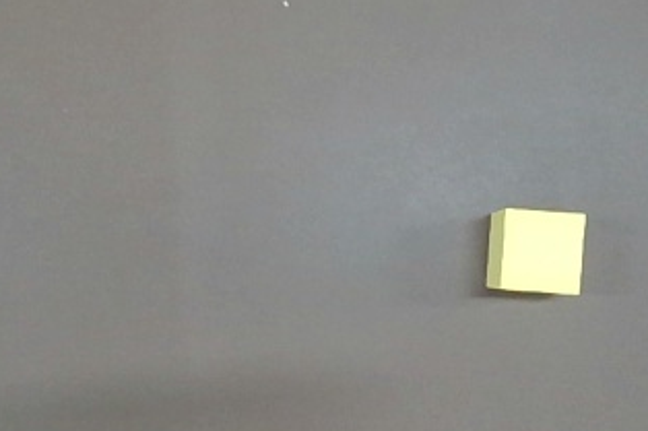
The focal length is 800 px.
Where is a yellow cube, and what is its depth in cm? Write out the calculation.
Position in the image: (535, 246)
Endpoints: (491, 248), (581, 254)
Span in the image = sqrt((581 - 491)^2 + (254 - 248)^2) = 90 px
True span ≈ 6.7 cm
Distance = focal length * true span / span in the image = 800 * 6.7 / 90 = 59.6 cm
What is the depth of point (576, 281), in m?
0.604
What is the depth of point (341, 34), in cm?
67.1
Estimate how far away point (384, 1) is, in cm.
66.9
